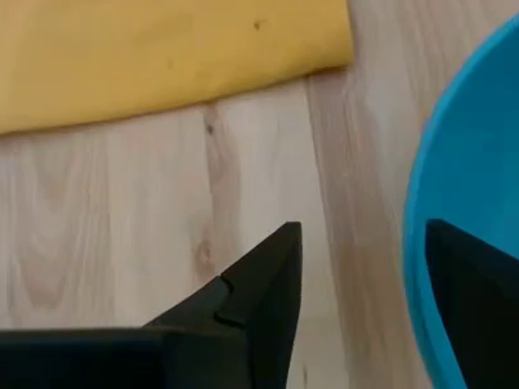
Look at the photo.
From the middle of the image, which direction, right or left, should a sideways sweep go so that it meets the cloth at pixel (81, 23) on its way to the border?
left
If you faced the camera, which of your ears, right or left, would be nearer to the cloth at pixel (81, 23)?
right
